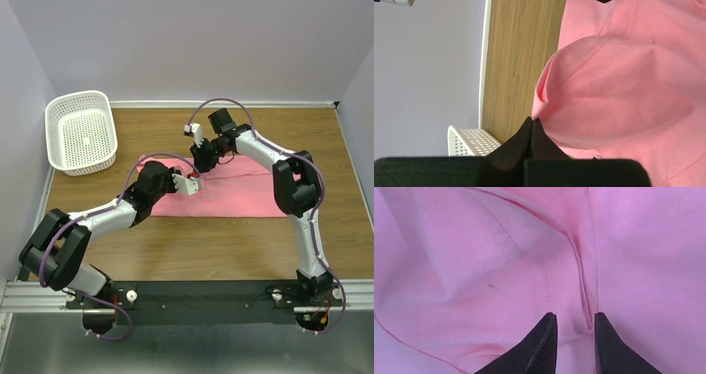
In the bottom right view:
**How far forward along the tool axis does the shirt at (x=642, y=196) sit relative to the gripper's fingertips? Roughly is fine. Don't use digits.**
Five centimetres.

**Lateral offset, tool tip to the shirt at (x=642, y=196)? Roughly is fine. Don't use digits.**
Right: three centimetres.

